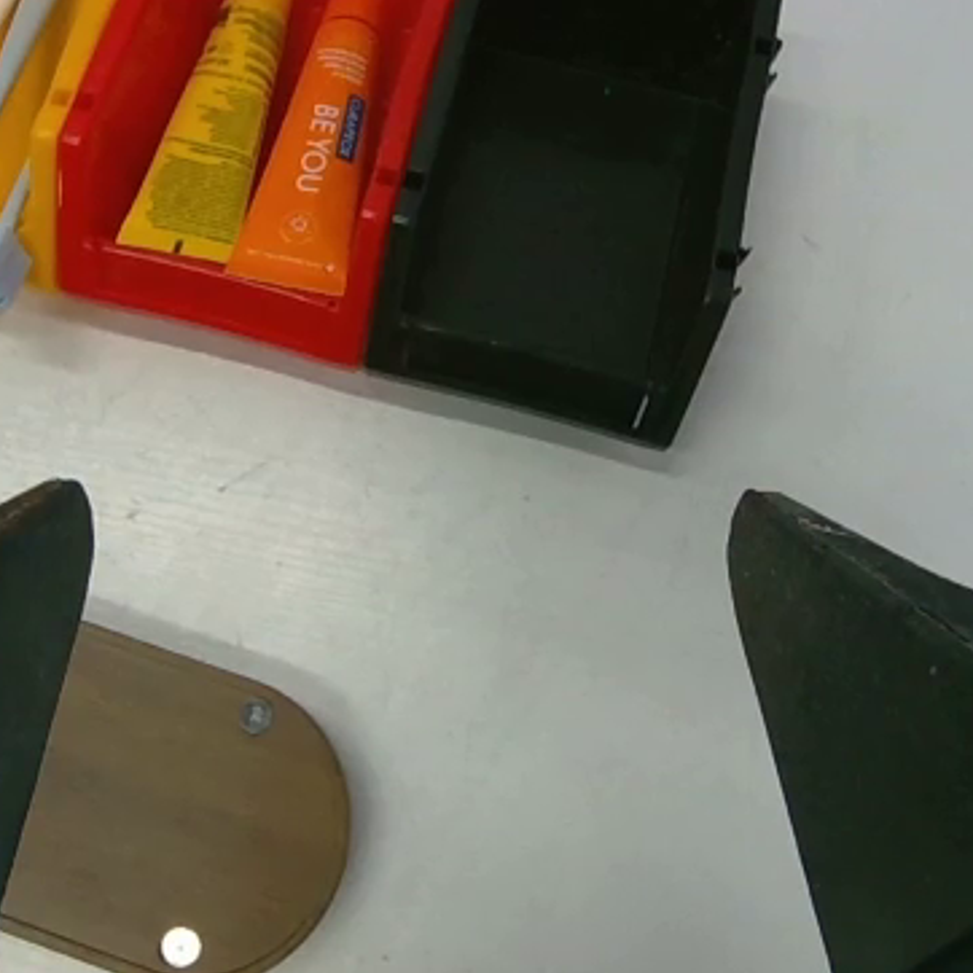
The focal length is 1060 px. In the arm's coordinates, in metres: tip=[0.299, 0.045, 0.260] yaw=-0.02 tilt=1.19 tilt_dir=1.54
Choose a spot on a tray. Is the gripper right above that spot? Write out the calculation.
Tray: pixel (208, 810)
Where the gripper would land: (402, 653)
Offset right in the picture ≈ -0.065 m
Offset up in the picture ≈ -0.054 m
Picture right, in the arm's axes = (cos(yaw), sin(yaw)) = (cos(-0.02), sin(-0.02)) = (1.000, -0.020)
Picture up, in the arm's axes = (-sin(yaw), cos(yaw)) = (0.020, 1.000)
Move = offset right · picture right + offset up · picture up = -0.065 · (1.000, -0.020) + (-0.054) · (0.020, 1.000) = (-0.066, -0.053) m
New position = tip + move = (0.299, 0.045) + (-0.066, -0.053) = (0.233, -0.008) m
Distance to move = √((-0.066)² + (-0.053)²) = 0.085 m
Lined up (within 0.02 m)? 0.085 ≥ 0.02, so no
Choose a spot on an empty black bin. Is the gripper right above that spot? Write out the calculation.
Empty black bin: pixel (598, 197)
Where the gripper would land: (402, 653)
Offset right in the picture ≈ 0.082 m
Offset up in the picture ≈ 0.190 m
Picture right, in the arm's axes = (cos(yaw), sin(yaw)) = (cos(-0.02), sin(-0.02)) = (1.000, -0.020)
Picture up, in the arm's axes = (-sin(yaw), cos(yaw)) = (0.020, 1.000)
Move = offset right · picture right + offset up · picture up = 0.082 · (1.000, -0.020) + 0.190 · (0.020, 1.000) = (0.086, 0.188) m
New position = tip + move = (0.299, 0.045) + (0.086, 0.188) = (0.385, 0.233) m
Distance to move = √(0.086² + 0.188²) = 0.207 m
Lined up (within 0.02 m)? 0.207 ≥ 0.02, so no
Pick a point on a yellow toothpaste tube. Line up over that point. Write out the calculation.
Yellow toothpaste tube: pixel (216, 114)
Where the gripper would land: (402, 653)
Offset right in the picture ≈ -0.075 m
Offset up in the picture ≈ 0.205 m
Picture right, in the arm's axes = (cos(yaw), sin(yaw)) = (cos(-0.02), sin(-0.02)) = (1.000, -0.020)
Picture up, in the arm's axes = (-sin(yaw), cos(yaw)) = (0.020, 1.000)
Move = offset right · picture right + offset up · picture up = -0.075 · (1.000, -0.020) + 0.205 · (0.020, 1.000) = (-0.071, 0.206) m
New position = tip + move = (0.299, 0.045) + (-0.071, 0.206) = (0.228, 0.251) m
Distance to move = √((-0.071)² + 0.206²) = 0.218 m
Lined up before the move (within 0.02 m)? 0.218 ≥ 0.02, so no
